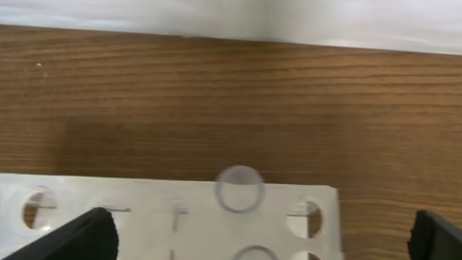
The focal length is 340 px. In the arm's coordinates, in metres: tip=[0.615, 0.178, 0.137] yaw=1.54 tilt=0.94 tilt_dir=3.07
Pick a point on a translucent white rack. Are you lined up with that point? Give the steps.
Translucent white rack: pixel (216, 247)
Spot straight below the gripper: (254, 249)
Error right in the picture ≈ -0.017 m
Error up in the picture ≈ 0.000 m
Picture right, in the arm's axes = (cos(yaw), sin(yaw)) = (cos(1.54), sin(1.54)) = (0.031, 1.000)
Picture up, in the arm's axes = (-sin(yaw), cos(yaw)) = (-1.000, 0.031)
Move = error right * picture right + error up * picture up = -0.017 * (0.031, 1.000) + 0.000 * (-1.000, 0.031) = (-0.001, -0.017) m
Goal = tip + move = (0.615, 0.178) + (-0.001, -0.017) = (0.614, 0.161) m
Length of the move = sqrt((-0.001)^2 + (-0.017)^2) = 0.017 m
Lined up (within 0.02 m)? 0.017 < 0.02, so yes
